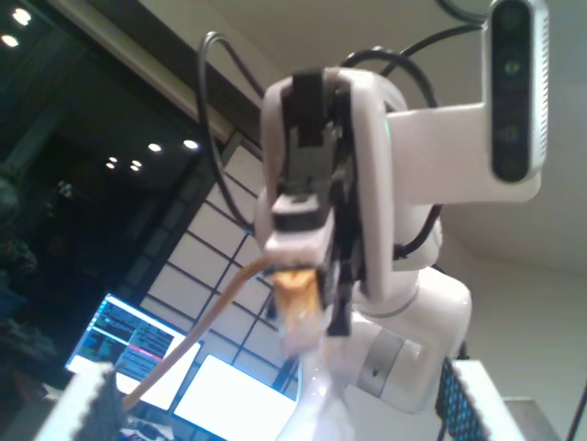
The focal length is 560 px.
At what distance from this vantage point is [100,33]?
386.0 centimetres

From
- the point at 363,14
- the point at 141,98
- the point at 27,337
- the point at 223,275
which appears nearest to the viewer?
the point at 363,14

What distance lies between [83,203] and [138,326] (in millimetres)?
1164

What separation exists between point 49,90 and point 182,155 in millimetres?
1025

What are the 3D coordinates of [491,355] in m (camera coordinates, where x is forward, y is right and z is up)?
(4.159, 1.450, -0.960)

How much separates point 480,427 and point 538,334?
14.267 ft

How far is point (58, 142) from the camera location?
3.893 meters

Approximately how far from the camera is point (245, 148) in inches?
179.55

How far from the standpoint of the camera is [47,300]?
3867 mm

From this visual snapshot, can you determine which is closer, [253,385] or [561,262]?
[253,385]

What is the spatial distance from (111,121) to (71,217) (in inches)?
29.27

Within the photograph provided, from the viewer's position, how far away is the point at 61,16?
3.824 m

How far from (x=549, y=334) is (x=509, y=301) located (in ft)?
1.385

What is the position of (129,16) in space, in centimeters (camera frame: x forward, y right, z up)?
(375.2, -109.6, 137.9)

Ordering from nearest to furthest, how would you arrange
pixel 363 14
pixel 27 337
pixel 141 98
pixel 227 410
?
pixel 363 14 < pixel 227 410 < pixel 27 337 < pixel 141 98

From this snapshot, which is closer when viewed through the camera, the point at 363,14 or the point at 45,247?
the point at 363,14

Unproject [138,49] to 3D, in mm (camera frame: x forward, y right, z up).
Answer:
(3999, -1111, 1244)

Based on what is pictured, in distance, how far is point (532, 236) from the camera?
3.909 meters

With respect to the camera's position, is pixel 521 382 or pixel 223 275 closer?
pixel 521 382

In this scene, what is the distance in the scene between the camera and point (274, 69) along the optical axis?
12.461ft

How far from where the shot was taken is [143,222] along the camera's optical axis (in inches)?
167.38

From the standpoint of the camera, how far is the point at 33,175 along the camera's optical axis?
3.814 metres

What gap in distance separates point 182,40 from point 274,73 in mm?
630
